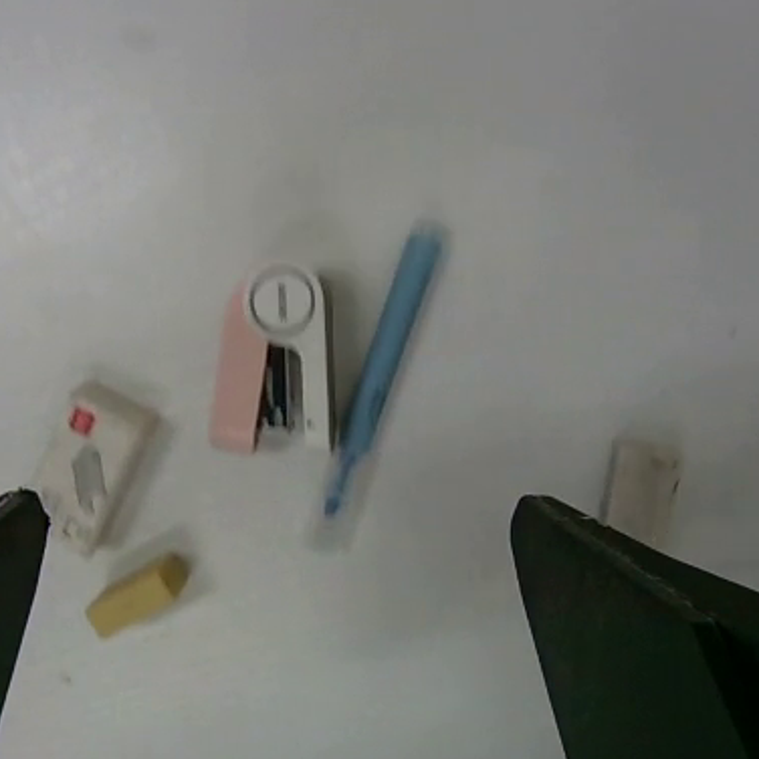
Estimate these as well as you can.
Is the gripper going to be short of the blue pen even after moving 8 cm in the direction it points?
yes

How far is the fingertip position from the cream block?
16.3 cm

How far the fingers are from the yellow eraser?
14.6 cm

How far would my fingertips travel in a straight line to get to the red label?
14.3 cm

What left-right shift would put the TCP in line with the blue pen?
3.3 cm to the right

